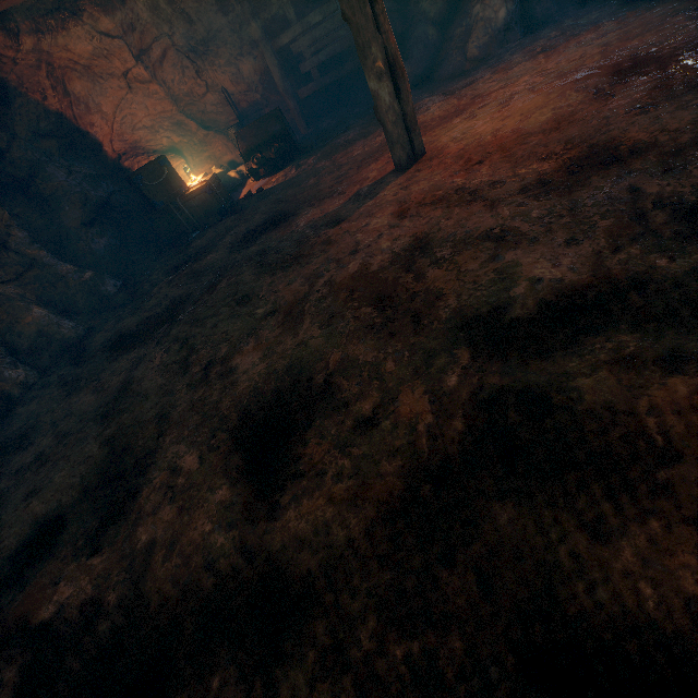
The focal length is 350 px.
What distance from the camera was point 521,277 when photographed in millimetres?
2820

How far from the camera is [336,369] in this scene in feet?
10.1

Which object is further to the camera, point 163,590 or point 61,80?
point 61,80

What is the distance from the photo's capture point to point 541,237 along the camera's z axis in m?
3.03

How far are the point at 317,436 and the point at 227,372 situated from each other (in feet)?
5.21

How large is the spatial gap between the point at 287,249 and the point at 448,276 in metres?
2.85

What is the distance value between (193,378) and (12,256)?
22.6ft

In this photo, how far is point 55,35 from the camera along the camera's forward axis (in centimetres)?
825

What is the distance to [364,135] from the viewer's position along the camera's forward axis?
8.50 m

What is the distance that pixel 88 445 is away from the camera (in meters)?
3.90

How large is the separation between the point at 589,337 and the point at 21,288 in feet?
33.1

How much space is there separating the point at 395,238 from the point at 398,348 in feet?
6.03

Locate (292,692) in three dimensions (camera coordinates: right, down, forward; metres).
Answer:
(-0.26, 1.61, 1.64)

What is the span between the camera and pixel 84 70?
9.48 meters

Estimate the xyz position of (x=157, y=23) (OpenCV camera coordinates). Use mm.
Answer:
(-5480, -9321, 9992)

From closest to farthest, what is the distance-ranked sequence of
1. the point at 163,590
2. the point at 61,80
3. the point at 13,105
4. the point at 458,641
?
the point at 458,641 → the point at 163,590 → the point at 13,105 → the point at 61,80

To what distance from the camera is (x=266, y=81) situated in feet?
38.4

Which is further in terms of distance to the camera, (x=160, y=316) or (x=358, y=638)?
(x=160, y=316)

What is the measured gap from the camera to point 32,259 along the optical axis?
763 cm

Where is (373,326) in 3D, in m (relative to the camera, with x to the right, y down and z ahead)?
(0.23, -0.21, 3.23)

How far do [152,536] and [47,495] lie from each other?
176cm

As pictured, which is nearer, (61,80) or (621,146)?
(621,146)

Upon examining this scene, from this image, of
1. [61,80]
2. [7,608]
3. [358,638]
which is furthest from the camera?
[61,80]
